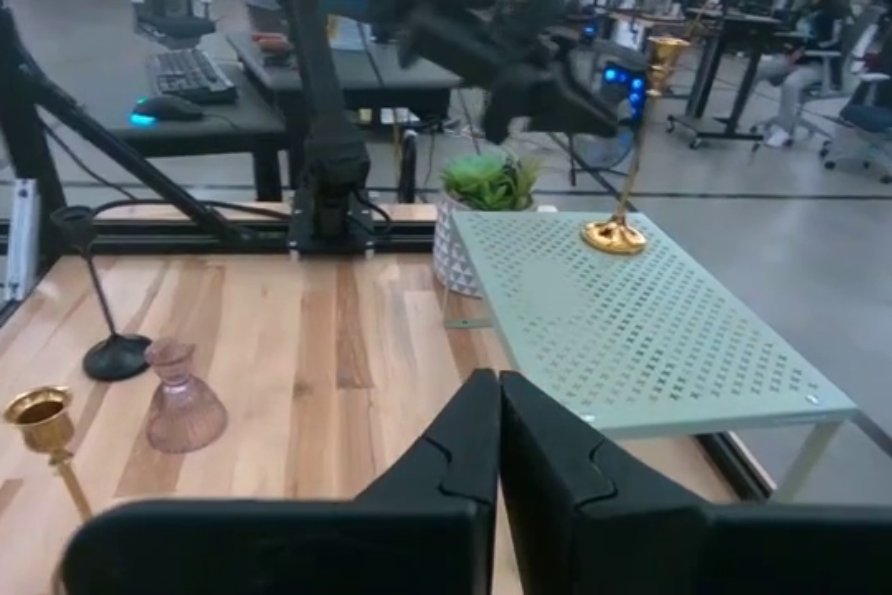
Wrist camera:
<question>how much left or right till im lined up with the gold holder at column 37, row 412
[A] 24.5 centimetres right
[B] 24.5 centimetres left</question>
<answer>[B]</answer>
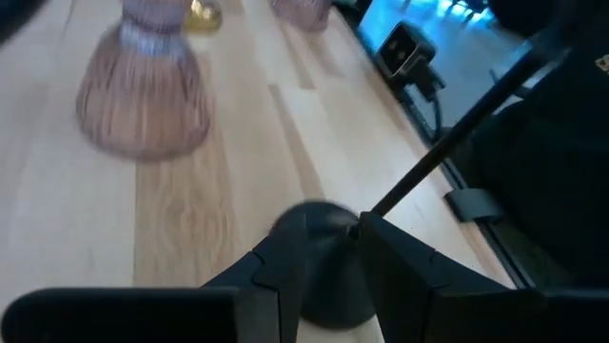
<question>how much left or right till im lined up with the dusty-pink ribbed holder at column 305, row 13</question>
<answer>1.2 centimetres left</answer>
